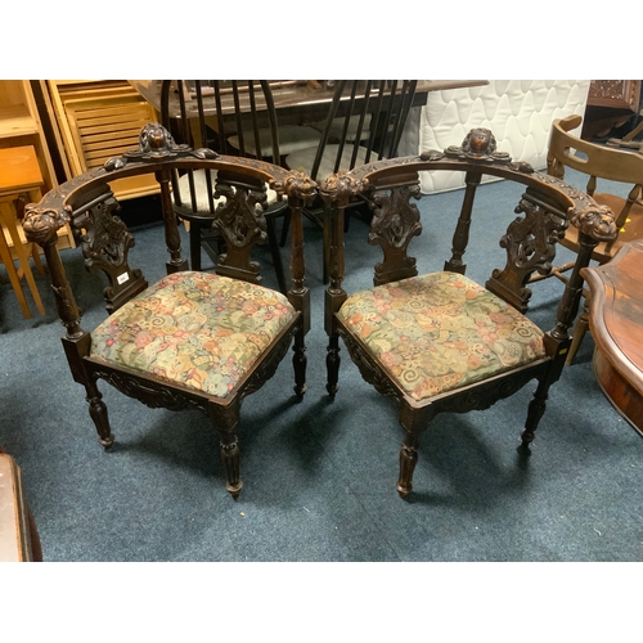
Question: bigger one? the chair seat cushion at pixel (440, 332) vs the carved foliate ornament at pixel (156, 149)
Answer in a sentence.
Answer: The chair seat cushion is bigger in reality.

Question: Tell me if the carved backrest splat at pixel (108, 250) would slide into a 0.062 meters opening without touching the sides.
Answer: Nope

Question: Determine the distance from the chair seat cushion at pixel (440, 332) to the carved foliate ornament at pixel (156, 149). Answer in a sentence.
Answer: That's roughly 0.96 meters.

